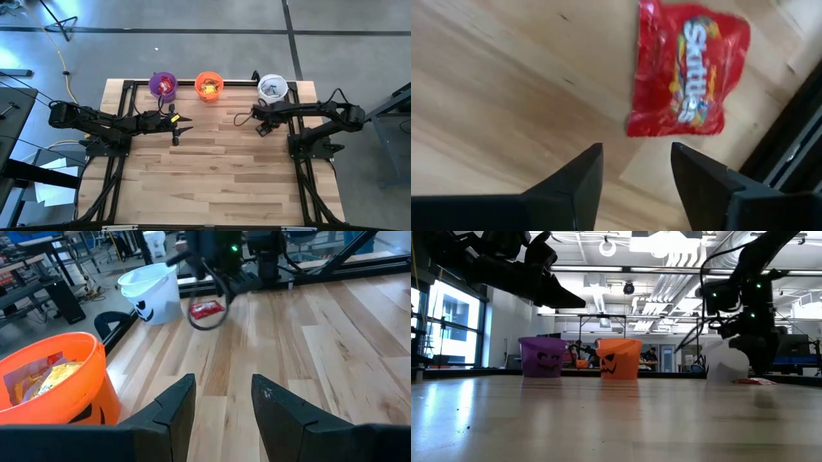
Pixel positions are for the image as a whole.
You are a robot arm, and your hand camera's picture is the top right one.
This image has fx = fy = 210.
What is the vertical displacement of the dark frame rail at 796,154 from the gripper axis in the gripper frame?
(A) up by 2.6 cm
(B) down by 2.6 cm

(B) down by 2.6 cm

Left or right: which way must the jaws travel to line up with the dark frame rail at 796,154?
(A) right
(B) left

(A) right

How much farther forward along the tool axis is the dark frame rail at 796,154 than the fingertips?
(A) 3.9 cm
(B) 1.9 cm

(A) 3.9 cm

